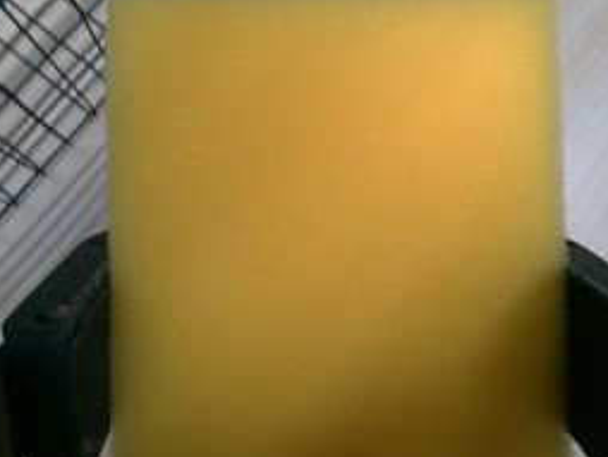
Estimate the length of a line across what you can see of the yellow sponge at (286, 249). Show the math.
Actual size ≈ 6.8 cm
Endpoints: (110, 251), (562, 247)
Size in the image = √((562 - 110)² + (251 - 247)²) = 452 px
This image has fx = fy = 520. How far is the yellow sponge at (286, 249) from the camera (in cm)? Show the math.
Depth = focal length × actual size / size in the image = 520 × 6.8 / 452 = 7.8 cm
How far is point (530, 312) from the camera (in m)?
0.077
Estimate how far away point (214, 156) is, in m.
0.076
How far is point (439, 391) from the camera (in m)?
0.076
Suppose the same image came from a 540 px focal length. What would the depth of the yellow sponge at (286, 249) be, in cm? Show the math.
Depth = focal length × actual size / size in the image = 540 × 6.8 / 452 = 8.1 cm
